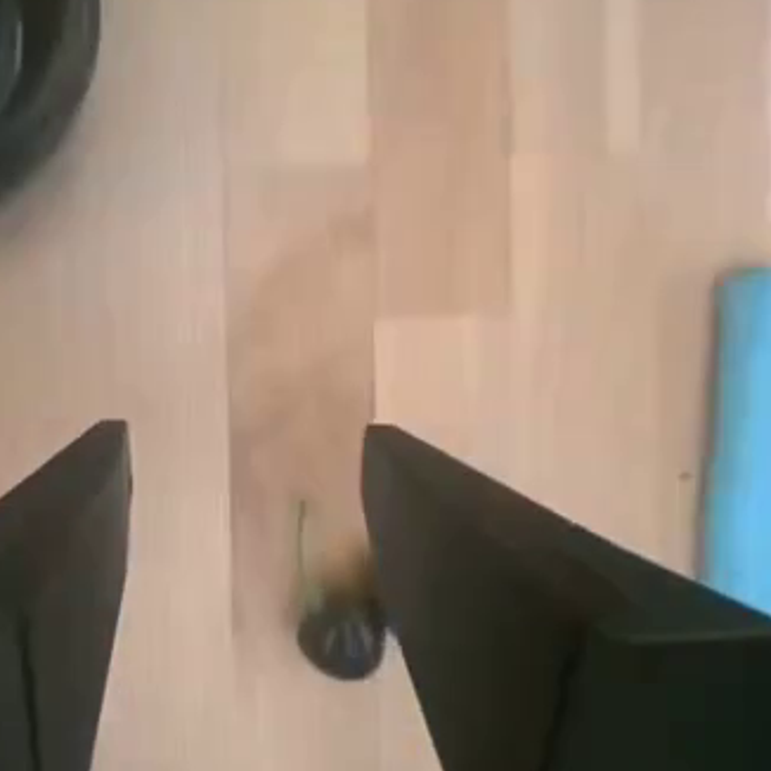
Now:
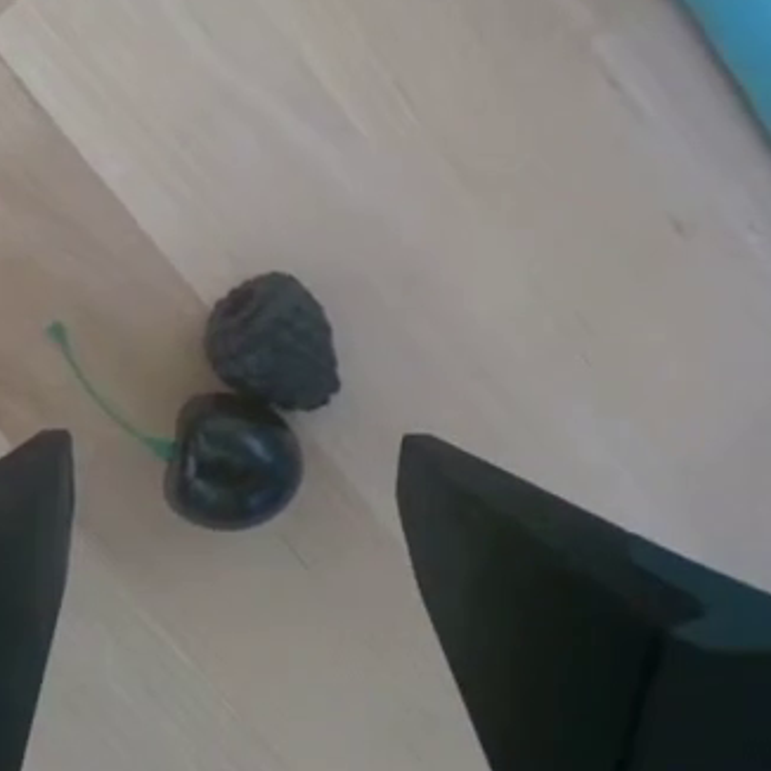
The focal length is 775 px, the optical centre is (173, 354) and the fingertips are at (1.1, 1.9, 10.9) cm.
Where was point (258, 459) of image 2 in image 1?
[362, 652]
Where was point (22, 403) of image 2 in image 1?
[251, 520]
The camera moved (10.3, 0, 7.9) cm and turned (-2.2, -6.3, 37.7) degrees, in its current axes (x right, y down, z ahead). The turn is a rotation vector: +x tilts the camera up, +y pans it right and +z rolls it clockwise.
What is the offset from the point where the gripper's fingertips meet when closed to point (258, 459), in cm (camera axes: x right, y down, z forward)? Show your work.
In image 1: (362, 652)
Lens distortion: small
Corrected for the turn = (362, 652) rotated by (2.2, 6.3, -37.7) degrees = (588, 422)
Parallax in x = 588 - 258 = 330 px
Pixels from centre = 588 - 173 = 415 px
Depth = (focal length * move right - pixels from centre * move ahead) / parallax = (775 * 10.3 - 415 * 7.9) / 330 = (7982.5 - 3278.5) / 330 = 4704 / 330 = 14.3 cm
Right of the camera = (x - centre x) * depth / focal length = (258 - 173) * 14.3 / 775 = 1.6 cm
Down from the camera = (y - centre y) * depth / focal length = (459 - 354) * 14.3 / 775 = 1.9 cm
From the fingertips = (right, down, depth) - fingertips = (1.6, 1.9, 14.3) - (1.1, 1.9, 10.9) = (0.5, 0.0, 3.4) cm
Is that point where the fingertips would close? no
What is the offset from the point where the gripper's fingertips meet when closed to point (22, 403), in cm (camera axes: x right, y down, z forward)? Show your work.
In image 1: (251, 520)
Lens distortion: small
Corrected for the turn = (251, 520) rotated by (2.2, 6.3, -37.7) degrees = (410, 384)
Parallax in x = 410 - 22 = 388 px
Pixels from centre = 410 - 173 = 237 px
Depth = (focal length * move right - pixels from centre * move ahead) / parallax = (775 * 10.3 - 237 * 7.9) / 388 = (7982.5 - 1872.3) / 388 = 6110.2 / 388 = 15.7 cm
Right of the camera = (x - centre x) * depth / focal length = (22 - 173) * 15.7 / 775 = -3.1 cm
Down from the camera = (y - centre y) * depth / focal length = (403 - 354) * 15.7 / 775 = 1.0 cm
From the fingertips = (right, down, depth) - fingertips = (-3.1, 1.0, 15.7) - (1.1, 1.9, 10.9) = (-4.2, -0.9, 4.8) cm
Is that point where the fingertips would close? no
